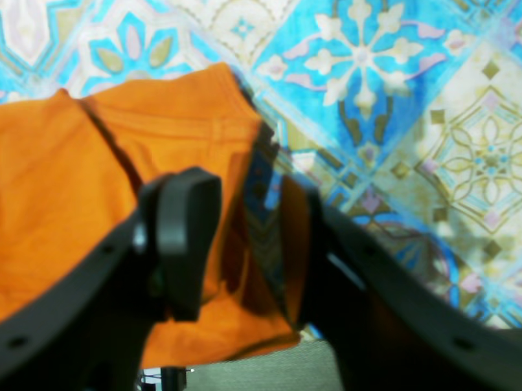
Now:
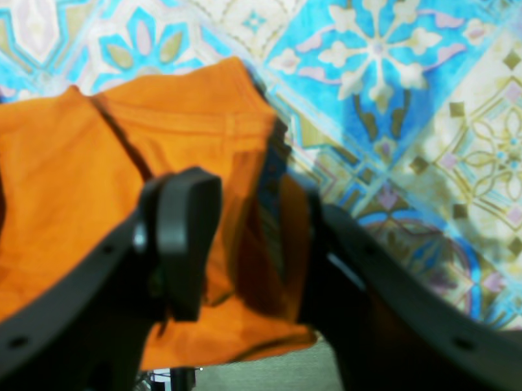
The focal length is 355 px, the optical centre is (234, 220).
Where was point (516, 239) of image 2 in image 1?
[492, 242]
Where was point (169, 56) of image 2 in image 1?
[158, 61]
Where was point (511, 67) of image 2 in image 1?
[489, 77]
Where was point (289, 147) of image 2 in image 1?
[275, 152]
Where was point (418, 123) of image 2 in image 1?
[400, 129]
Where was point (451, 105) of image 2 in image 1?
[432, 112]
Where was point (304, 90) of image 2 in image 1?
[291, 96]
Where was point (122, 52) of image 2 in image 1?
[112, 56]
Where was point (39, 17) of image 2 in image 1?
[30, 20]
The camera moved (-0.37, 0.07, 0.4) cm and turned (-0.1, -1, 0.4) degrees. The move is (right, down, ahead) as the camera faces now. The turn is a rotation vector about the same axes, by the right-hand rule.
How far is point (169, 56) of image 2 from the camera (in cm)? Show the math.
Match in image 1: (158, 61)
Lens distortion: small
Corrected for the turn = (158, 61) rotated by (0.1, 1, -0.4) degrees = (163, 61)
Shift in x = 163 - 169 = -6 px, too small to triangulate
Depth: about 19.4 cm
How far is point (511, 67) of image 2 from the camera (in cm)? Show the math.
Match in image 1: (489, 77)
Lens distortion: small
Corrected for the turn = (489, 77) rotated by (0.1, 1, -0.4) degrees = (498, 73)
Shift in x = 498 - 511 = -13 px
Pixels from centre = 498 - 234 = 264 px
Depth = (focal length * move right - pixels from centre * move ahead) / shift = (355 * (-0.37) - 264 * 0.4) / (-13) = (-131.35 - 105.6) / (-13) = -236.95 / (-13) = 18.2 cm
